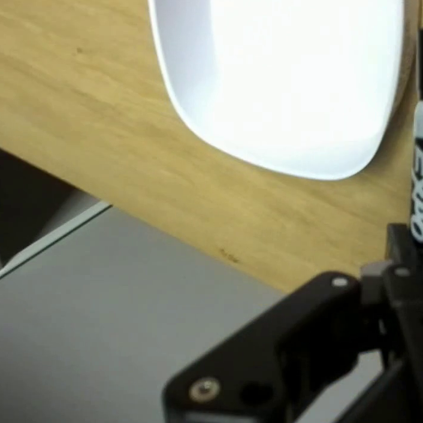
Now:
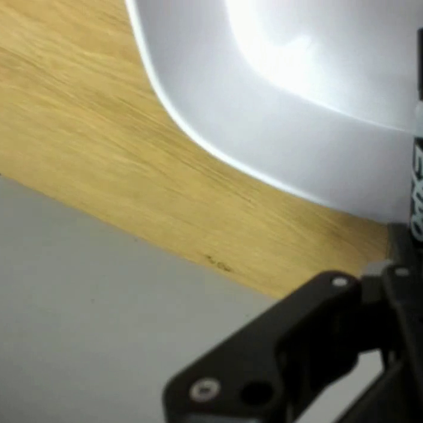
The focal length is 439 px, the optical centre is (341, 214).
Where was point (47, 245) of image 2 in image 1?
[115, 270]
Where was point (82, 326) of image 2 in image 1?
[134, 332]
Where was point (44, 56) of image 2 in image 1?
[121, 103]
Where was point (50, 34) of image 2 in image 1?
[126, 89]
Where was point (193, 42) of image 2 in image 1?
[197, 78]
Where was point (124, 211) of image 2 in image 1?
[166, 215]
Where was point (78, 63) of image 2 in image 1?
[141, 106]
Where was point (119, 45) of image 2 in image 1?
[164, 92]
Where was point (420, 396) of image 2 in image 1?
on the gripper
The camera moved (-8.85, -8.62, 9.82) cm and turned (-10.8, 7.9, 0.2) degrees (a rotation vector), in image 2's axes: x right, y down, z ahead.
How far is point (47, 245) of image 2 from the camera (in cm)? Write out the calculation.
Same point in image 1: (115, 270)
Lens distortion: small
Without the rotation = (115, 270) rotated by (10.8, -7.9, -0.2) degrees = (34, 189)
Disparity in y = 189 - 245 = -56 px
Pixels from centre = 189 - 214 = -25 px
Depth = (focal length * move down - pixels from centre * move ahead) / disparity = (439 * (-8.62) - (-25) * 9.82) / (-56) = (-3784.18 - (-245.5)) / (-56) = -3538.68 / (-56) = 63.2 cm
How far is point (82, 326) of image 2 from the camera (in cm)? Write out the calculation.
Same point in image 1: (134, 332)
Lens distortion: small
Without the rotation = (134, 332) rotated by (10.8, -7.9, -0.2) degrees = (63, 253)
Disparity in y = 253 - 326 = -73 px
Pixels from centre = 253 - 214 = 39 px
Depth = (focal length * move down - pixels from centre * move ahead) / disparity = (439 * (-8.62) - 39 * 9.82) / (-73) = (-3784.18 - 382.98) / (-73) = -4167.16 / (-73) = 57.1 cm
